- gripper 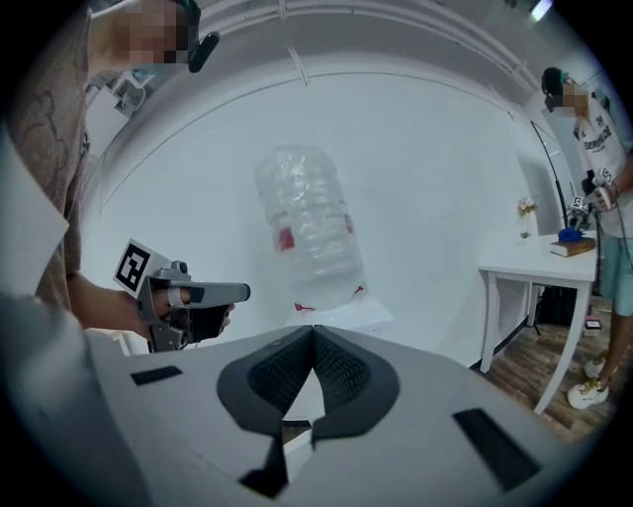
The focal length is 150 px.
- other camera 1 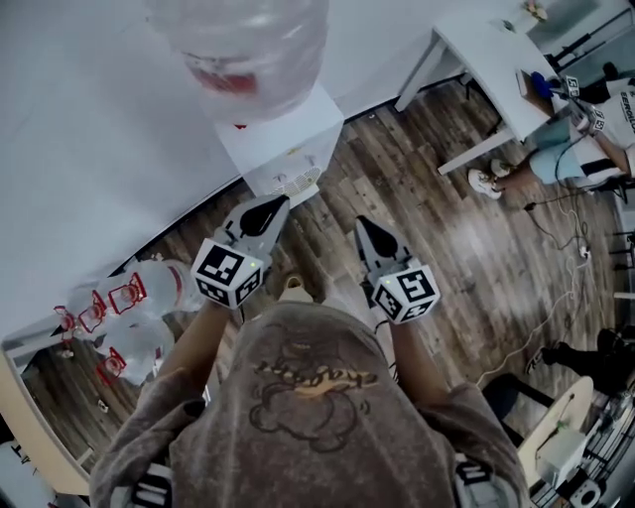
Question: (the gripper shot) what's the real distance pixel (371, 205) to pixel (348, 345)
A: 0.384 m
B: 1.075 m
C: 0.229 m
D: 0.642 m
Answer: D: 0.642 m

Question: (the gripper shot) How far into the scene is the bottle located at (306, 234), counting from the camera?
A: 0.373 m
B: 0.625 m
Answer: A: 0.373 m

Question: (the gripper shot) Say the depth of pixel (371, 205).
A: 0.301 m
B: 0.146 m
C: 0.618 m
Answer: C: 0.618 m

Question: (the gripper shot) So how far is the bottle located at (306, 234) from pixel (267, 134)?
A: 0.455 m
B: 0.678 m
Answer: B: 0.678 m

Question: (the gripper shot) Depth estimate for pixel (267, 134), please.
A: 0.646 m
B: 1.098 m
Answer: A: 0.646 m

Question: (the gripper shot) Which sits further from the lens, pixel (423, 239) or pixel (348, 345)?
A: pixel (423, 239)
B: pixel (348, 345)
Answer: A: pixel (423, 239)

